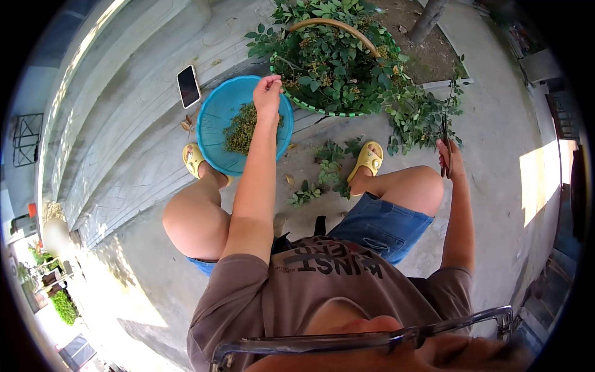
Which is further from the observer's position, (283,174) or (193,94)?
(283,174)

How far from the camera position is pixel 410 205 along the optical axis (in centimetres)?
37.3

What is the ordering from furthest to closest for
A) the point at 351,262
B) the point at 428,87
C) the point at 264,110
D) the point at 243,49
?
the point at 428,87 → the point at 243,49 → the point at 264,110 → the point at 351,262

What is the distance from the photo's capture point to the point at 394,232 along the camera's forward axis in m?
0.398

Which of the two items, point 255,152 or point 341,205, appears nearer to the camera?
point 255,152

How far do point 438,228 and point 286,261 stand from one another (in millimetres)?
990

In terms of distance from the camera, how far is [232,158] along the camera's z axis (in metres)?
0.755

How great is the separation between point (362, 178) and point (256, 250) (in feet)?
1.833

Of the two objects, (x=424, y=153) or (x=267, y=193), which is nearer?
(x=267, y=193)

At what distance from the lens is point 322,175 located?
2.799ft

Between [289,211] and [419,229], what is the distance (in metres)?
0.622

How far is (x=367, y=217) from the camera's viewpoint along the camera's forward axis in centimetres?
46.8

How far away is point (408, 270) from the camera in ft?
2.892

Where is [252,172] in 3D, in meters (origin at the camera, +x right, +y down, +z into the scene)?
(-0.082, -0.043, 0.380)

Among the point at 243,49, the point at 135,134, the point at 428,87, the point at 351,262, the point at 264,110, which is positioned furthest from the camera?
the point at 428,87

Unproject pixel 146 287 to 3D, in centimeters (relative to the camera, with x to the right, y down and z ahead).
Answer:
(-132.9, 84.7, 119.2)

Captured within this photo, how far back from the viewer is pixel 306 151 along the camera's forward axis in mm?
846

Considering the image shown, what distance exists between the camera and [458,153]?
33.8 centimetres

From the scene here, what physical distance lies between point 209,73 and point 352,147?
0.669 metres

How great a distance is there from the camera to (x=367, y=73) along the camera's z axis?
19.20 inches

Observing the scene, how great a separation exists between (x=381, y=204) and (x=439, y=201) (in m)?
0.152

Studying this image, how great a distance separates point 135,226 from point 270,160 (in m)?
1.354

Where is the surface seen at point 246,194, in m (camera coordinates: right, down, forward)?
(-0.094, 0.001, 0.372)
